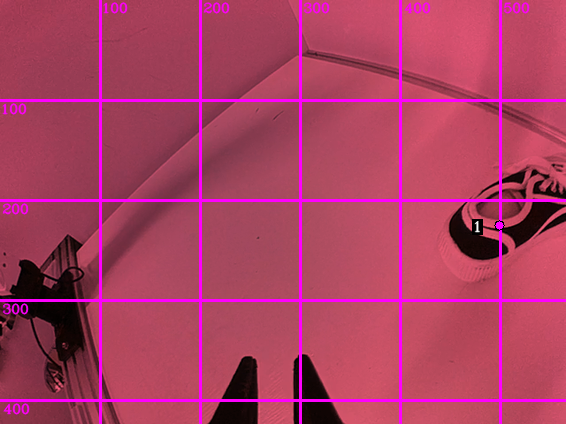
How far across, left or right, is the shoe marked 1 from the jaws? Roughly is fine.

18 cm to the right

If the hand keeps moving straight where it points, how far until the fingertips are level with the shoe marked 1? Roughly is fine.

12 cm

